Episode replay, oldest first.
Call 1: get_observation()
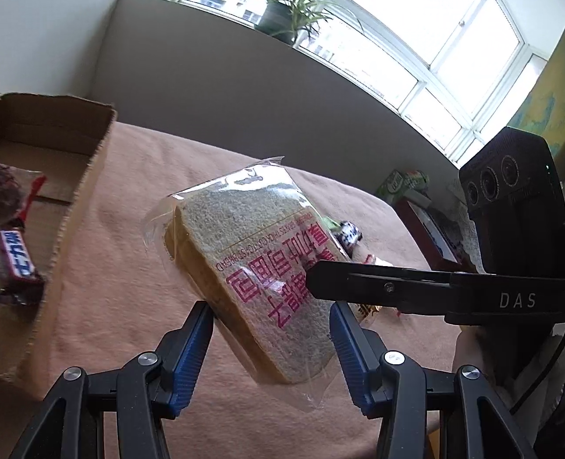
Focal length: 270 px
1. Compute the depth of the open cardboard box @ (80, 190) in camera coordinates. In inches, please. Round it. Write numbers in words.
five inches
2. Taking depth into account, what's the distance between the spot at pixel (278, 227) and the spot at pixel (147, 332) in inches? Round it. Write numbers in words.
five inches
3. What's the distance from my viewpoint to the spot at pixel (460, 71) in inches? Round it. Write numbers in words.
fifty-five inches
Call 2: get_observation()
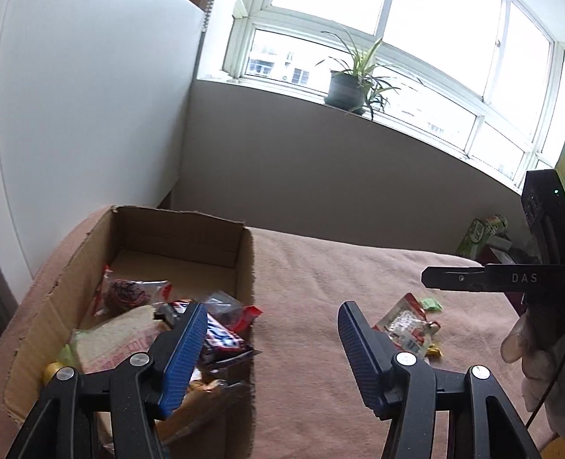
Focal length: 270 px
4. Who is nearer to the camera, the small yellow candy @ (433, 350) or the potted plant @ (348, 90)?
the small yellow candy
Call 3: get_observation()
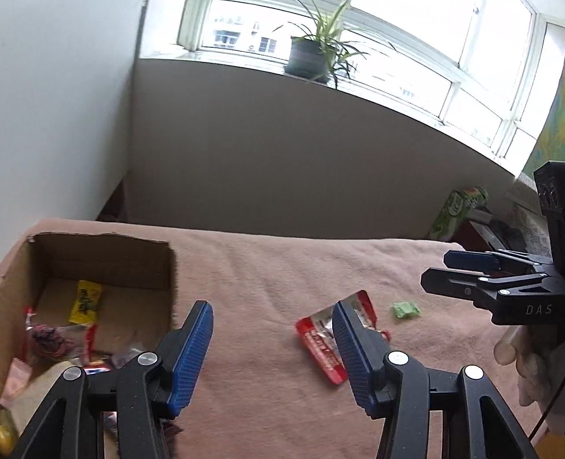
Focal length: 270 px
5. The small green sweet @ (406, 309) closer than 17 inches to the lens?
yes
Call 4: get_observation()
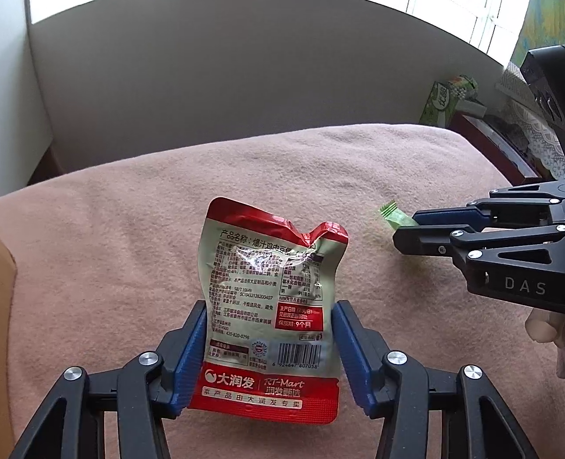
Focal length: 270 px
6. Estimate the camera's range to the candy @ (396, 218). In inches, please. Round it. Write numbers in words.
six inches
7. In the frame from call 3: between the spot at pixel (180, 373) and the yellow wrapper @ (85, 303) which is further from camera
the yellow wrapper @ (85, 303)
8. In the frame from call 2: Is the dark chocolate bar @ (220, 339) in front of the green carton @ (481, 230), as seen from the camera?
yes
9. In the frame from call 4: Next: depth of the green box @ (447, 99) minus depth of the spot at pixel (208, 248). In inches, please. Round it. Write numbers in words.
twenty-one inches
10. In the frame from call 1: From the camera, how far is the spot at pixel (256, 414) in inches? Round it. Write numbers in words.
six inches
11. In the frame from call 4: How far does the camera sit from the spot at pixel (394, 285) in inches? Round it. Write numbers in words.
six inches
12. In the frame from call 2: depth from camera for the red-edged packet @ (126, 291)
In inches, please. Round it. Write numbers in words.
eight inches
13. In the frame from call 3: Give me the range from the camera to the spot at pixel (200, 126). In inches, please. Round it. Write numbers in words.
twenty-five inches
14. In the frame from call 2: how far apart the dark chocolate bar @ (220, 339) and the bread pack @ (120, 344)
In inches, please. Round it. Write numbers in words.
three inches
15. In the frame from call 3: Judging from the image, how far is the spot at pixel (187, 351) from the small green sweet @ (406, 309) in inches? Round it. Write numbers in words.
twelve inches
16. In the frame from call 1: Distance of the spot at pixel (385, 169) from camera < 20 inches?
no
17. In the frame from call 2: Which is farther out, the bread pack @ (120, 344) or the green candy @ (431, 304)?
the green candy
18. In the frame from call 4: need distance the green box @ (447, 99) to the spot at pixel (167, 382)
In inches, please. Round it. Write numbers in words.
thirty-six inches
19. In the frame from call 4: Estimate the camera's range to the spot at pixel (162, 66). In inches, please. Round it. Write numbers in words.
eighteen inches
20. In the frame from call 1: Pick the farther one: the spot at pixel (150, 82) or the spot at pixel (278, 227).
the spot at pixel (150, 82)
